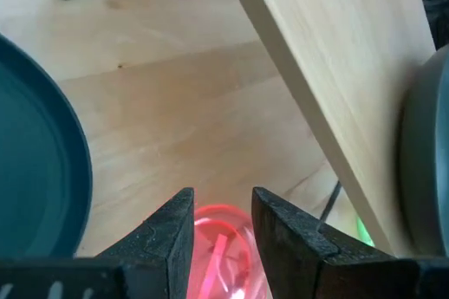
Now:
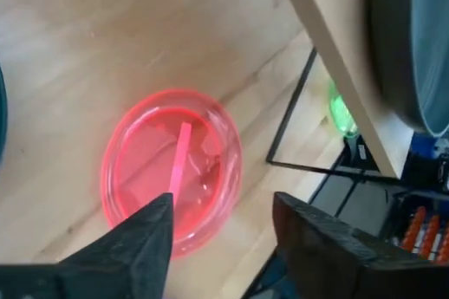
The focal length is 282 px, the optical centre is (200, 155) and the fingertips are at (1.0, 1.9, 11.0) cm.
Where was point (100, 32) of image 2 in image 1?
[166, 153]
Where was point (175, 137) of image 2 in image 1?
[212, 246]
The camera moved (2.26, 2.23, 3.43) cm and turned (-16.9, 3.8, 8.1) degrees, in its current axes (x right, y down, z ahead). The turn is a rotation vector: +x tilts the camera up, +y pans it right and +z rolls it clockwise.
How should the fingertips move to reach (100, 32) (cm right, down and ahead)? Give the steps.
Same point in image 1: (166, 153)
Lens distortion: small
Corrected for the turn = (166, 153) rotated by (16.9, -3.8, -8.1) degrees = (139, 74)
Shift in y = 74 − 32 = 42 px
Pixels from centre = 74 − 155 = -81 px
Depth = (focal length × move down − pixels from centre × move ahead) ÷ shift = (282 × 2.23 − (-81) × 3.43) ÷ 42 = (628.86 − (-277.83)) ÷ 42 = 906.69 ÷ 42 = 21.6 cm
Right of the camera = (x − centre x) × depth ÷ focal length = (100 − 200) × 21.6 ÷ 282 = -7.7 cm
Down from the camera = (y − centre y) × depth ÷ focal length = (32 − 155) × 21.6 ÷ 282 = -9.4 cm
Offset = (right, down, depth) − fingertips = (-7.7, -9.4, 21.6) − (1.0, 1.9, 11.0) = (-8.7, -11.3, 10.6) cm
If I closed now, would that point be between the fingertips? no
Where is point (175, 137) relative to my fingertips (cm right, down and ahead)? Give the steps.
Same point in image 1: (212, 246)
Lens distortion: small
Corrected for the turn = (212, 246) rotated by (16.9, -3.8, -8.1) degrees = (199, 159)
Shift in x = 199 − 175 = 24 px
Pixels from centre = 199 − 200 = -1 px
Depth = (focal length × move right − pixels from centre × move ahead) ÷ shift = (282 × 2.26 − (-1) × 3.43) ÷ 24 = (637.32 − (-3.43)) ÷ 24 = 640.75 ÷ 24 = 26.7 cm
Right of the camera = (x − centre x) × depth ÷ focal length = (175 − 200) × 26.7 ÷ 282 = -2.4 cm
Down from the camera = (y − centre y) × depth ÷ focal length = (137 − 155) × 26.7 ÷ 282 = -1.7 cm
Offset = (right, down, depth) − fingertips = (-2.4, -1.7, 26.7) − (1.0, 1.9, 11.0) = (-3.4, -3.6, 15.7) cm
If I closed now, would that point be between the fingertips? no
